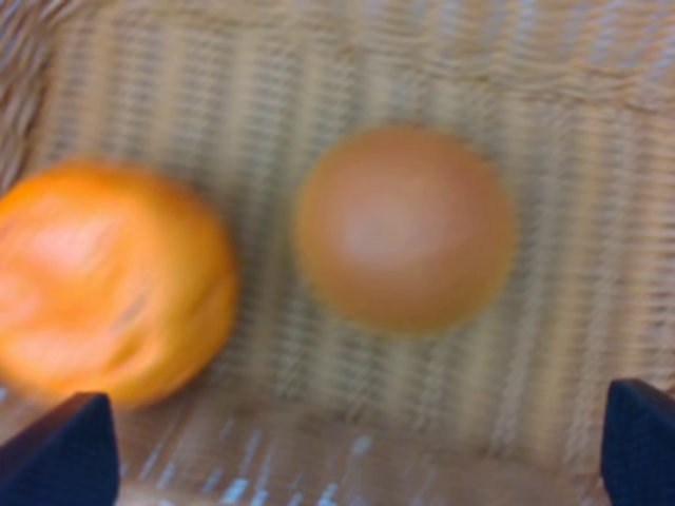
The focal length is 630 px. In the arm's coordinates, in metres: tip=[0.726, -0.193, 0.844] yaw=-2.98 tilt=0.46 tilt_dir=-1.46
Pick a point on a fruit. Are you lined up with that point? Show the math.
Fruit: pixel (118, 268)
Where the gripper would land: (341, 366)
Gap right in the picture ≈ -0.058 m
Gap up in the picture ≈ 0.031 m
Picture right, in the arm's axes = (cos(yaw), sin(yaw)) = (cos(-2.98), sin(-2.98)) = (-0.987, -0.161)
Picture up, in the arm's axes = (-sin(yaw), cos(yaw)) = (0.161, -0.987)
Move = gap right × picture right + gap up × picture up = -0.058 × (-0.987, -0.161) + 0.031 × (0.161, -0.987) = (0.062, -0.021) m
New position = tip + move = (0.726, -0.193) + (0.062, -0.021) = (0.788, -0.214) m
Distance to move = √(0.062² + (-0.021)²) = 0.065 m
Lined up (within 0.02 m)? 0.065 ≥ 0.02, so no
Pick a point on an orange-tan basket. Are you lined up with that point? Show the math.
Orange-tan basket: pixel (228, 94)
Where the gripper would land: (341, 366)
Gap right in the picture ≈ -0.038 m
Gap up in the picture ≈ 0.094 m
Picture right, in the arm's axes = (cos(yaw), sin(yaw)) = (cos(-2.98), sin(-2.98)) = (-0.987, -0.161)
Picture up, in the arm's axes = (-sin(yaw), cos(yaw)) = (0.161, -0.987)
Move = gap right × picture right + gap up × picture up = -0.038 × (-0.987, -0.161) + 0.094 × (0.161, -0.987) = (0.053, -0.087) m
New position = tip + move = (0.726, -0.193) + (0.053, -0.087) = (0.779, -0.280) m
Distance to move = √(0.053² + (-0.087)²) = 0.102 m
Lined up (within 0.02 m)? 0.102 ≥ 0.02, so no
